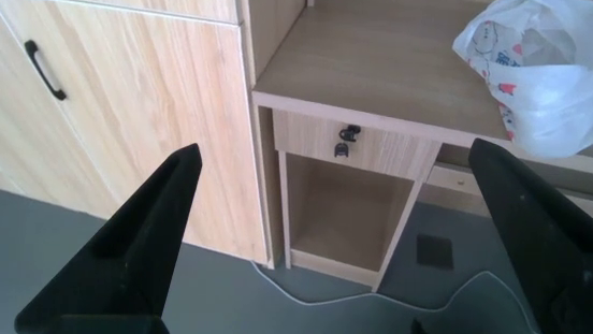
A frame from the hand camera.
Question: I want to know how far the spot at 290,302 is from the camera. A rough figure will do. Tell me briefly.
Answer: Close to 1024mm.

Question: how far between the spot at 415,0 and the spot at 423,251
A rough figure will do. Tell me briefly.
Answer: Close to 729mm.

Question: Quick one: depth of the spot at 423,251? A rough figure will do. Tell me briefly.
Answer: About 1102mm.

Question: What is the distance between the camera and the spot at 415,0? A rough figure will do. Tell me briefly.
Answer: 788mm, roughly.

